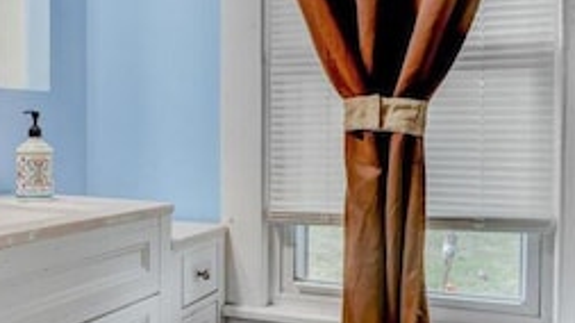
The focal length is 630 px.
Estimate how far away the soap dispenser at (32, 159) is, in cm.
175.6
